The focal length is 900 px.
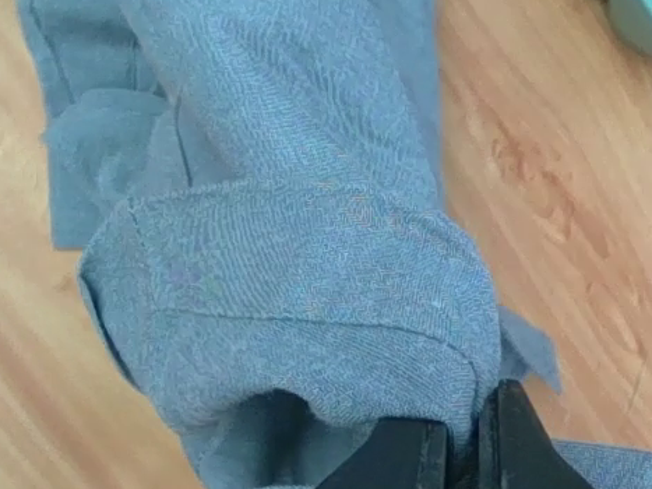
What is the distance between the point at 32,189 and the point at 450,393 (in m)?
0.288

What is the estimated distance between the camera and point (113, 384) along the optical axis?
38.0 cm

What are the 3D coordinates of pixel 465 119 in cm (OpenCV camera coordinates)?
(6.9, -6.1, 43.6)

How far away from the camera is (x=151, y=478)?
14.91 inches

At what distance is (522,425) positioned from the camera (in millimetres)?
114

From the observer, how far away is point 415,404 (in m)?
0.127

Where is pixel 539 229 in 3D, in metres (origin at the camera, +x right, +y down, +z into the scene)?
(0.107, -0.007, 0.440)

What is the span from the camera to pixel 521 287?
432 millimetres

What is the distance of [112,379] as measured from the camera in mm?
380

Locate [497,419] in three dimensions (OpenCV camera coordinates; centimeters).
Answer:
(2.3, 2.3, 11.5)

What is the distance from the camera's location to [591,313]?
0.442 meters

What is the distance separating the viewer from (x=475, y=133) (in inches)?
17.19

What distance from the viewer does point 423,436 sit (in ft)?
0.363
